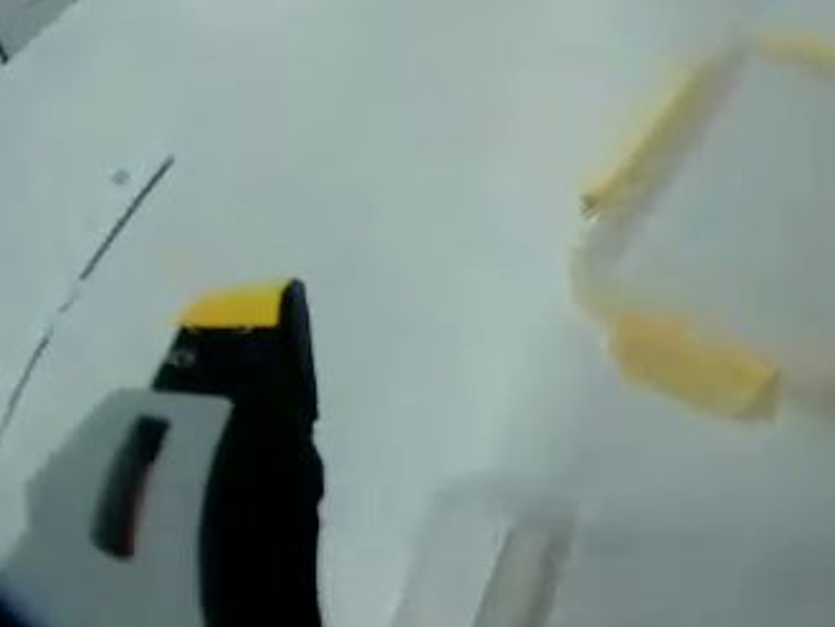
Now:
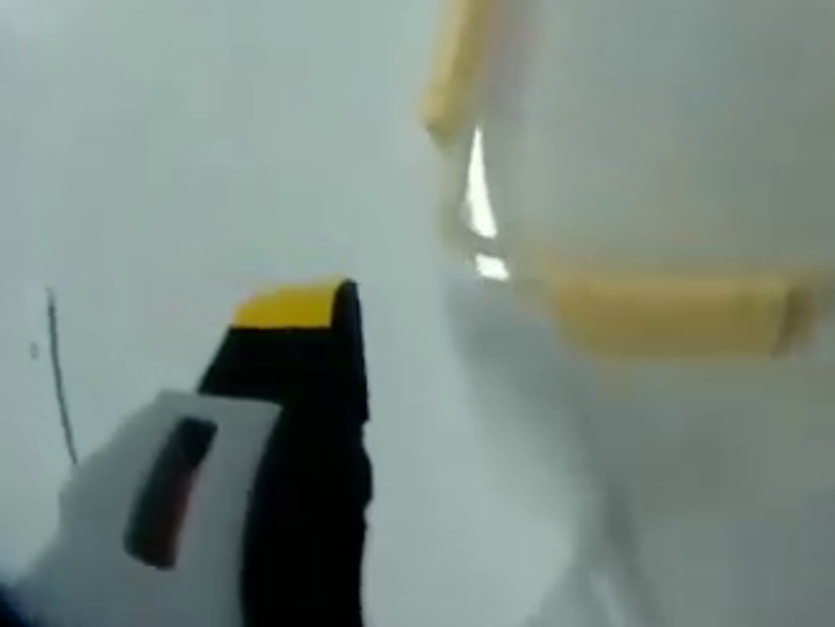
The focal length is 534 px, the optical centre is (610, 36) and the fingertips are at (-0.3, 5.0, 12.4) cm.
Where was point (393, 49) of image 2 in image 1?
[578, 147]
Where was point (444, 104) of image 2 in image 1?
[602, 190]
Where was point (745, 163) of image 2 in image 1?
[779, 290]
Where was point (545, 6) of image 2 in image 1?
[692, 163]
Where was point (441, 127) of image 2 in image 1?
[594, 202]
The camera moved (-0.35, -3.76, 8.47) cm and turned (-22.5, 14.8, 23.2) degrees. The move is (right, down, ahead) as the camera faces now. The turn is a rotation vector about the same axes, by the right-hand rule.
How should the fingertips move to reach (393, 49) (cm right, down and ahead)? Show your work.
Match in image 1: (578, 147)
Lens distortion: small
With the camera's turn undone = (578, 147) rotated by (22.5, -14.8, -23.2) degrees = (443, -28)
Disparity in y = -28 - 49 = -77 px
Pixels from centre = -28 - 36 = -64 px
Depth = (focal length * move down - pixels from centre * move ahead) / disparity = (534 * (-3.76) - (-64) * 8.47) / (-77) = (-2007.84 - (-542.08)) / (-77) = -1465.76 / (-77) = 19.0 cm
Right of the camera ~ -8.2 cm
Down from the camera ~ 0.5 cm
From the fingertips = (right, down, depth) - fingertips = (-8.2, 0.5, 19.0) - (-0.3, 5.0, 12.4) = (-7.9, -4.5, 6.6) cm
Between the fingers? no
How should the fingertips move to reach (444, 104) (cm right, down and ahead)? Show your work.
Match in image 1: (602, 190)
Lens distortion: small
With the camera's turn undone = (602, 190) rotated by (22.5, -14.8, -23.2) degrees = (485, 1)
Disparity in y = 1 - 104 = -103 px
Pixels from centre = 1 - 36 = -35 px
Depth = (focal length * move down - pixels from centre * move ahead) / disparity = (534 * (-3.76) - (-35) * 8.47) / (-103) = (-2007.84 - (-296.45)) / (-103) = -1711.39 / (-103) = 16.6 cm
Right of the camera ~ -5.4 cm
Down from the camera ~ 2.2 cm
From the fingertips = (right, down, depth) - fingertips = (-5.4, 2.2, 16.6) - (-0.3, 5.0, 12.4) = (-5.1, -2.8, 4.2) cm
Between the fingers? no
